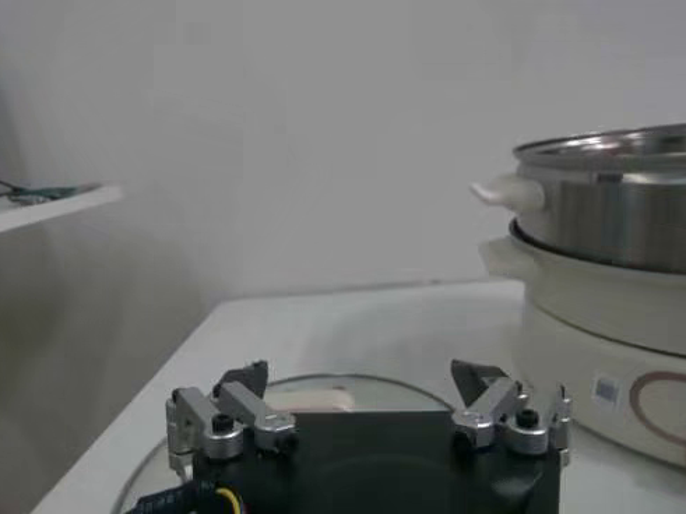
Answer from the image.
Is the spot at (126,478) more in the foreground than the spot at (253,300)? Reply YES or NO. YES.
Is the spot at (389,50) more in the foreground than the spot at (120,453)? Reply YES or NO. NO.
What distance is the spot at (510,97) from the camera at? 64.8 cm.
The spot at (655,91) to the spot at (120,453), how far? 77.6 cm.
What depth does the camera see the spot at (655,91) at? 62.5 cm.
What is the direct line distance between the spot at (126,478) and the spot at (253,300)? 38.9 cm.
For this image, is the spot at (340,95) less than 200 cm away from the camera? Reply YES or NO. YES.
